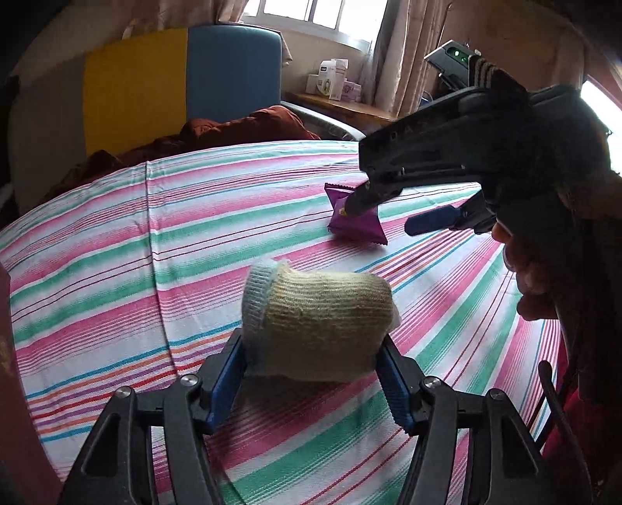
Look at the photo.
Suppose both were swapped for identical balls at the same spots. Which ball would appear tinier, the purple wrapper or the cream knit sock located at (x=318, y=325)? the purple wrapper
Consider two claims. First: the purple wrapper is farther from the lens than the cream knit sock located at (x=318, y=325). Second: the cream knit sock located at (x=318, y=325) is farther from the lens than the purple wrapper. Which one is correct, the second claim or the first claim? the first claim
If paint floods the photo upward from the bottom, does the purple wrapper stay clear of it longer than the cream knit sock located at (x=318, y=325)? yes
If this picture were rotated 90 degrees clockwise, which of the cream knit sock located at (x=318, y=325) or the purple wrapper would be further left? the cream knit sock
